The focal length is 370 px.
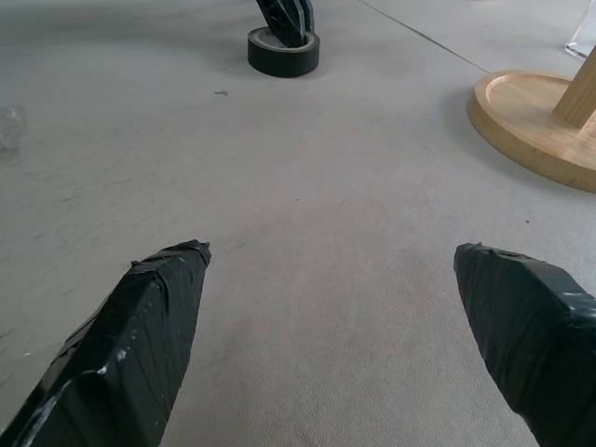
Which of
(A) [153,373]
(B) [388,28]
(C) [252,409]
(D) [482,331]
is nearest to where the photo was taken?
(A) [153,373]

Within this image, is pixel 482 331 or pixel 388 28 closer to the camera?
pixel 482 331

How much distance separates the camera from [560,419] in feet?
0.20

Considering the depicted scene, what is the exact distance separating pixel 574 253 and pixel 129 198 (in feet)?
0.68

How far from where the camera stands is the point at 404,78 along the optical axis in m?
0.28

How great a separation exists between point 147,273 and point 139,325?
1.3 cm

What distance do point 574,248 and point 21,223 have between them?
24.6 cm

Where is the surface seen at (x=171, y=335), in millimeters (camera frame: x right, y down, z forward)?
(-24, 23, 74)

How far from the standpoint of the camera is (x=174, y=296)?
0.250 ft

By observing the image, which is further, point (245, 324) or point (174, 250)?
point (245, 324)

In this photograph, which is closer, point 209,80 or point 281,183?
point 281,183

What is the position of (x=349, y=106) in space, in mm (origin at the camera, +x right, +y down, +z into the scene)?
(37, -76, 237)

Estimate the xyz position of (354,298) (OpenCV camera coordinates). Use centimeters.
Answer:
(2.4, 2.9, 14.1)

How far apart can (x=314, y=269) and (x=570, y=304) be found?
0.313 feet

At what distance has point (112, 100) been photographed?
0.22m

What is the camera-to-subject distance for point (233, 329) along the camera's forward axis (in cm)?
12.8

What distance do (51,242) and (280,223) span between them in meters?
0.09

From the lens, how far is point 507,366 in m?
0.07

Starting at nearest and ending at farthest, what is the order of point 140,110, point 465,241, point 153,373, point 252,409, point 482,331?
point 153,373 < point 482,331 < point 252,409 < point 465,241 < point 140,110

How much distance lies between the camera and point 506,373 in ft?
0.25

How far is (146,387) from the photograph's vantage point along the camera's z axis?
0.207 feet

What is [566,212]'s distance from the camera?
18.8 cm

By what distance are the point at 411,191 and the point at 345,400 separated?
0.11m
